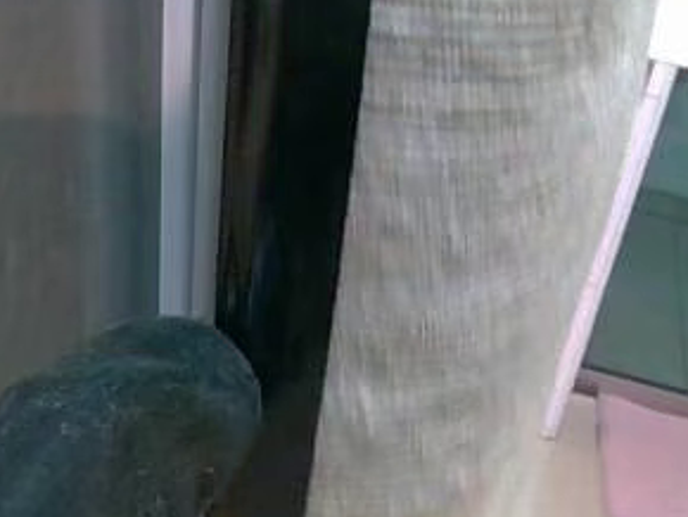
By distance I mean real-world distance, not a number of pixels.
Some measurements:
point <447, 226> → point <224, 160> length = 1.0 inches
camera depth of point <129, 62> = 3.9 inches
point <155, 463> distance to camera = 3.2 inches
